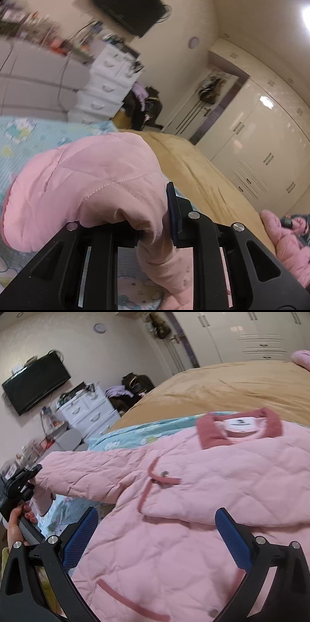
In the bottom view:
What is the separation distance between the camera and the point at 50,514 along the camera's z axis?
1.563 ft

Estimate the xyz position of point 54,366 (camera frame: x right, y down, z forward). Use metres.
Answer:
(-1.188, -1.188, 1.109)

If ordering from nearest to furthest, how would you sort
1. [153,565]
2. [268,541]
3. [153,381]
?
[268,541], [153,565], [153,381]

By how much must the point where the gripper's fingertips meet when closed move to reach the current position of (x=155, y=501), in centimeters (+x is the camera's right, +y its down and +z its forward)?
(-0.2, 2.4, 13.1)

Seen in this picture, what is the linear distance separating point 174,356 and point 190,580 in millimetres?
3292

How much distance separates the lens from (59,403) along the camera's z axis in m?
1.29

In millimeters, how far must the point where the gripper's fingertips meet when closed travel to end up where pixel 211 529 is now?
128

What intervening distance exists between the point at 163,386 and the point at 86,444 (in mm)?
926

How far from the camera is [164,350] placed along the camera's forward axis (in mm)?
2401

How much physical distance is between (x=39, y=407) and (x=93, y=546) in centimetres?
171.2

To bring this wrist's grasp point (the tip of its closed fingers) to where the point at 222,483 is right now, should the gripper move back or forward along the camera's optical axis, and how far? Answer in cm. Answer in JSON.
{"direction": "forward", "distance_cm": 7.5}

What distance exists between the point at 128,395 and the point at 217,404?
144.0cm

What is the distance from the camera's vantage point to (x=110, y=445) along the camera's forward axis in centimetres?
63.5

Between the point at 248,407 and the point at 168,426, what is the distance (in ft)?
1.00

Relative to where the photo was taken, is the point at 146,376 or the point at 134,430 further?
the point at 146,376

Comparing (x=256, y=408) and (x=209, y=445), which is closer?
(x=209, y=445)

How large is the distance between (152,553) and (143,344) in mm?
3424

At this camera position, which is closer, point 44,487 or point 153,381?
point 44,487

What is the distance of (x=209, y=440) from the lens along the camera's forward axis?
0.33 meters

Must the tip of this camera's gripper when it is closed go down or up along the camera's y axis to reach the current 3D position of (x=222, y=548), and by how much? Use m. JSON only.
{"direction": "down", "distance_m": 0.081}

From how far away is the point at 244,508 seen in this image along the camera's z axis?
179mm

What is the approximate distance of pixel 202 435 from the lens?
35.2 centimetres

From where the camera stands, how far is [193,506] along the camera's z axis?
21.5 cm

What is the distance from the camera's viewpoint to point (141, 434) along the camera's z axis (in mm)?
571

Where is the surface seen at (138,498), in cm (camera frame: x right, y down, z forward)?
(-3.5, 7.0, 31.5)

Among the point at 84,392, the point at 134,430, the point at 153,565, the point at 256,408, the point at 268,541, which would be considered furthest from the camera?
the point at 84,392

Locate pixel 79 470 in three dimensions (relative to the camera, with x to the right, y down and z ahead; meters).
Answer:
(-0.186, 0.008, 0.326)
